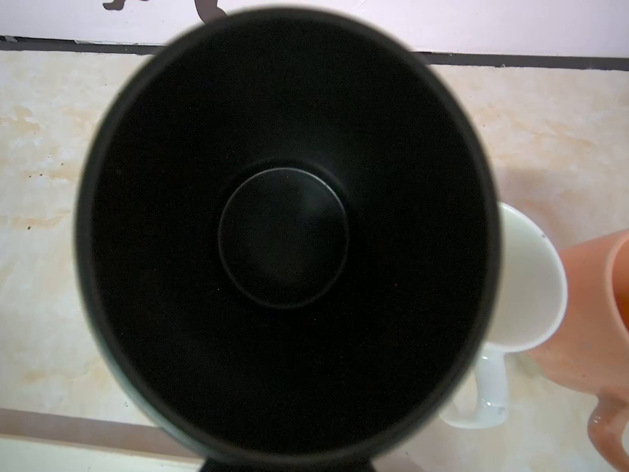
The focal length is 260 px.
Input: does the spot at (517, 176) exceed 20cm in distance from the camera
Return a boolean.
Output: True
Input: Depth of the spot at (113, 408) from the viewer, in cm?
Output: 19.5cm
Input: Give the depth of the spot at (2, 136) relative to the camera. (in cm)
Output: 25.5cm
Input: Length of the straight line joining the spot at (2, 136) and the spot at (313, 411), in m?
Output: 0.426m
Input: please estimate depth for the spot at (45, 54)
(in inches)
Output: 11.5in
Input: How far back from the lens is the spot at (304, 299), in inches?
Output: 5.6in
